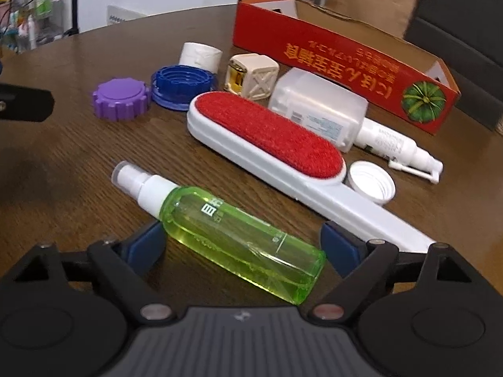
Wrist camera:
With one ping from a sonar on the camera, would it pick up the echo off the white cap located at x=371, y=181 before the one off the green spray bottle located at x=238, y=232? no
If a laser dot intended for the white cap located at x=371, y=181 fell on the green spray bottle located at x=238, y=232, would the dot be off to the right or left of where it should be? left
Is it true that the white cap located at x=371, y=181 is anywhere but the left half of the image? yes
